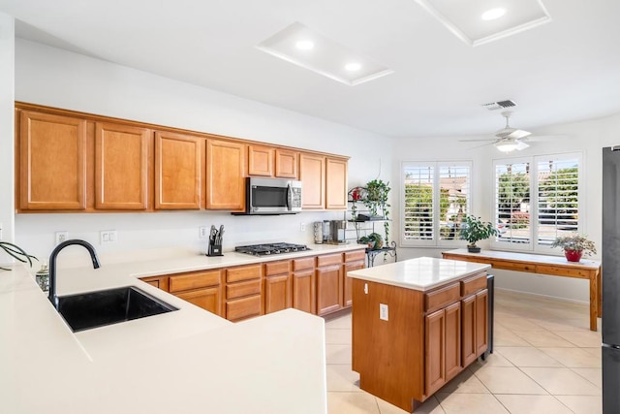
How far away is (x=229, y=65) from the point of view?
3092 millimetres

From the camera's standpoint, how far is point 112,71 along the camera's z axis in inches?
120

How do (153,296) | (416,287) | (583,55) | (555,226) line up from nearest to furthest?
1. (153,296)
2. (416,287)
3. (583,55)
4. (555,226)

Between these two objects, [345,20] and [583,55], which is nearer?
[345,20]

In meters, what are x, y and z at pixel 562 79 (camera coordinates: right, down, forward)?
(2.54, -1.29, 3.36)

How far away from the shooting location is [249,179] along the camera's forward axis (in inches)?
145

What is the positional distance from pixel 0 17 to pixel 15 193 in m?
1.18

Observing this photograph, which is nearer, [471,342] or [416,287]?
[416,287]

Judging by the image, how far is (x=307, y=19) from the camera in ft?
7.66

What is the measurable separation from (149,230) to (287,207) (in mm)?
1518

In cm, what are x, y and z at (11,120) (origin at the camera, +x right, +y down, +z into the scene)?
(-201, -58, 225)

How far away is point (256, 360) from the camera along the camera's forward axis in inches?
30.9

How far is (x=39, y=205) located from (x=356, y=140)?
4338 mm

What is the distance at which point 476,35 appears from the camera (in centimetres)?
256

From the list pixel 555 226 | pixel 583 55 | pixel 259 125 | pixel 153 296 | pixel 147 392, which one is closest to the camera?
pixel 147 392

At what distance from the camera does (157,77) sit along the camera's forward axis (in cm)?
333

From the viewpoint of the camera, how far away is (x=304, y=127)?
476 cm

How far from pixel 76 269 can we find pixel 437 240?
17.7 feet

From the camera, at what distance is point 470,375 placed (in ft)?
9.49

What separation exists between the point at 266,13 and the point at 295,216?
2776mm

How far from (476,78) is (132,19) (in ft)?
10.0

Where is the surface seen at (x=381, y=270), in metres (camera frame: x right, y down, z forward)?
(0.60, 0.53, 2.80)

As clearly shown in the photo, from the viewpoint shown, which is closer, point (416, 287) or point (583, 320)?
point (416, 287)
